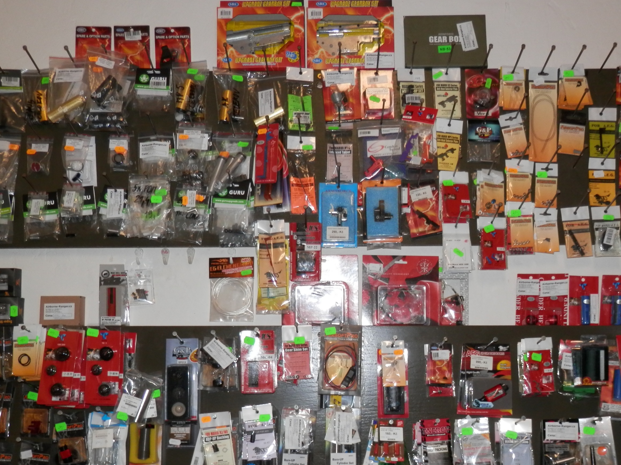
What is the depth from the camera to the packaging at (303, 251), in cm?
135.8
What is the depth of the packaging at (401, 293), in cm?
138.5
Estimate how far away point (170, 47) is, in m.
1.41
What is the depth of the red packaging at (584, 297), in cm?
138.7
